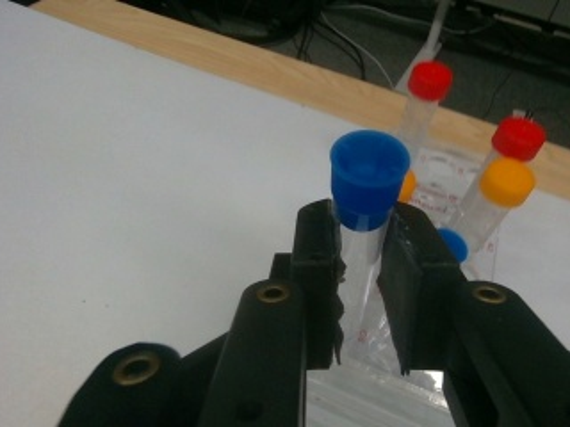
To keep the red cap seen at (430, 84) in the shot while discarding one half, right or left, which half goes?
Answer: Left
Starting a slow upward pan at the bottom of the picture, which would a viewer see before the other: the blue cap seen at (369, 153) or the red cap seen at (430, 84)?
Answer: The blue cap
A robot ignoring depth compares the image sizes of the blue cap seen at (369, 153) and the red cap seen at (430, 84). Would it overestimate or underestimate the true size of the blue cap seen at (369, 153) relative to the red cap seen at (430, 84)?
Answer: Overestimate
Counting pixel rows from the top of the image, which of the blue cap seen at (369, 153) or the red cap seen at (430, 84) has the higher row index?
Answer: The blue cap
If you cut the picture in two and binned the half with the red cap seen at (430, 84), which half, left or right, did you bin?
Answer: Right
